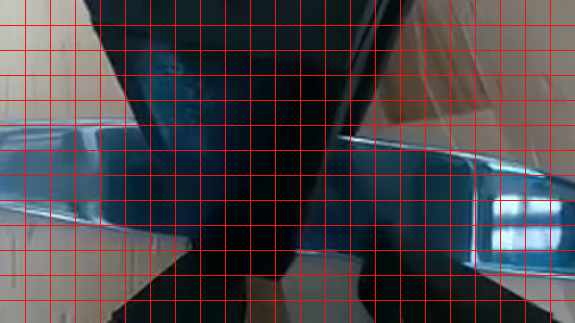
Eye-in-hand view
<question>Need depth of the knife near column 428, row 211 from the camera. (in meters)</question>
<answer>About 0.109 meters.</answer>
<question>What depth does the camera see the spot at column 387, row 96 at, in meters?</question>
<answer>About 0.115 meters.</answer>
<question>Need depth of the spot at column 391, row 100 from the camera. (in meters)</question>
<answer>About 0.115 meters.</answer>
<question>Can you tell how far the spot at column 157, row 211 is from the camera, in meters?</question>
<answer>About 0.109 meters.</answer>
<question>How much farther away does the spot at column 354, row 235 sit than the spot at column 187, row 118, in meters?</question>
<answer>About 0.025 meters.</answer>
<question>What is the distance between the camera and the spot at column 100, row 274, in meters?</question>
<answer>About 0.109 meters.</answer>
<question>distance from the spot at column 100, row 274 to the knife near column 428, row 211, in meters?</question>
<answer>About 0.051 meters.</answer>
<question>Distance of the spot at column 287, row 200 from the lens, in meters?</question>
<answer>About 0.093 meters.</answer>
